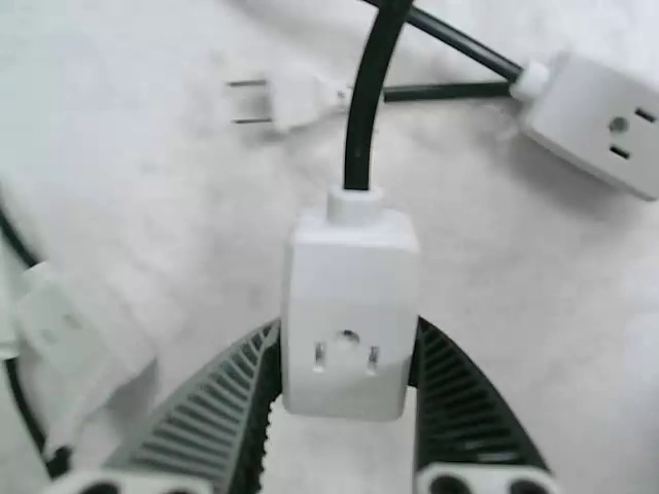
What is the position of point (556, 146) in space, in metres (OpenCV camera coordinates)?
(0.070, -0.028, 0.140)

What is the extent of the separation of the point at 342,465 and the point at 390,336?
11.0 cm

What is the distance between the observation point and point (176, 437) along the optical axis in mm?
85

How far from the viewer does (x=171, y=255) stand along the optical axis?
0.569 feet

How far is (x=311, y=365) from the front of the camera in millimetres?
109

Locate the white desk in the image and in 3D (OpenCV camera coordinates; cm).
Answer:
(154, 205), at (-5.9, -1.3, 16.9)

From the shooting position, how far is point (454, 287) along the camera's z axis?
16.8cm

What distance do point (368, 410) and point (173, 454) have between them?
0.05 metres

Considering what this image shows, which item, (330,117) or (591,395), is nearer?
(330,117)

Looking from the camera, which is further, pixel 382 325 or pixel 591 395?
pixel 591 395

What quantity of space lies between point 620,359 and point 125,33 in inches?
8.11

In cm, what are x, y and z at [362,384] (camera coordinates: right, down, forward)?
(1.0, 3.3, 10.9)

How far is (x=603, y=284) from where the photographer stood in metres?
0.16

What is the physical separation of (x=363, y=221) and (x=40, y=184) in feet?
0.42

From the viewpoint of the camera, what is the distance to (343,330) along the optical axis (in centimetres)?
10.5

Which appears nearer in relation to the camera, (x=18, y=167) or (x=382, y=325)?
(x=382, y=325)

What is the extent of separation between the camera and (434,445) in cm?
8.4

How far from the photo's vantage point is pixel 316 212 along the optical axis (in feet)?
0.37
